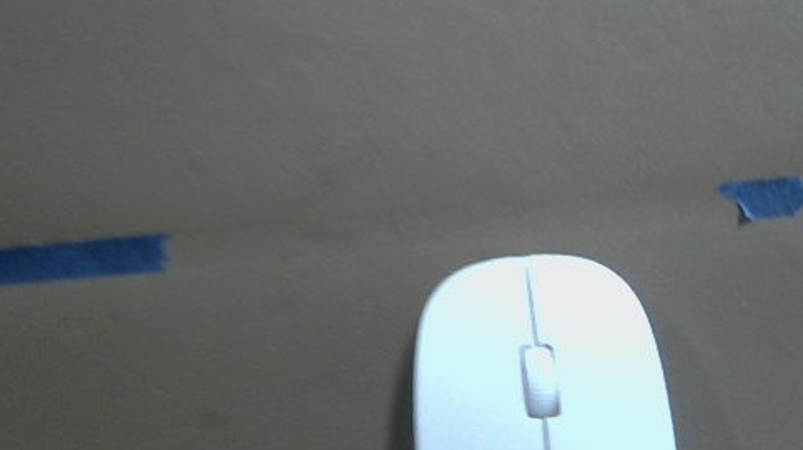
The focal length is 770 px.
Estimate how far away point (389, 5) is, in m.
0.205
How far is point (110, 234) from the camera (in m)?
0.200
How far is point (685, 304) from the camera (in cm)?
19.3
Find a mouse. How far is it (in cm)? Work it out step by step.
Position in the image: (541, 397)
Opposite edges: (414, 380), (664, 380)
Apparent size = 664 - 414 = 250 px
Physical size ~ 5.5 cm
Distance from the camera = focal length * physical size / apparent size = 770 * 5.5 / 250 = 16.9 cm
